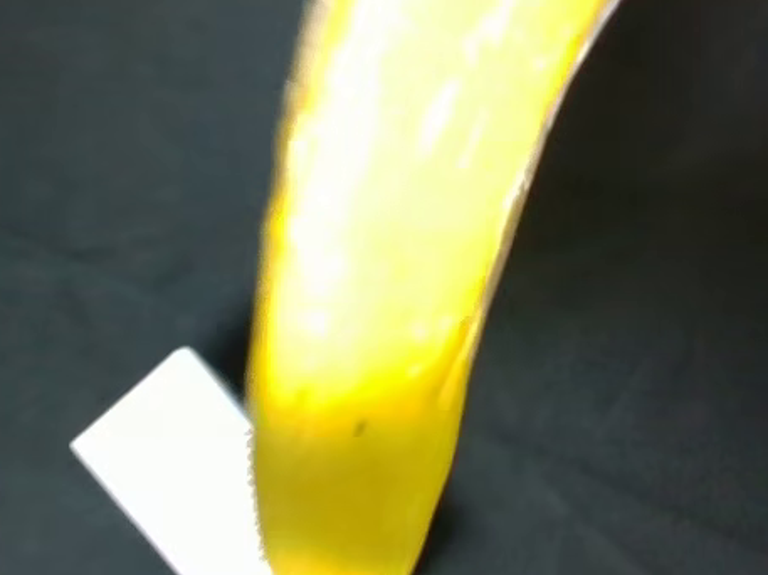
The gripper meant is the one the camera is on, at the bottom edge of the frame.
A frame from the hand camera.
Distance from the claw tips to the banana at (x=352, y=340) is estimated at 2.7 cm.
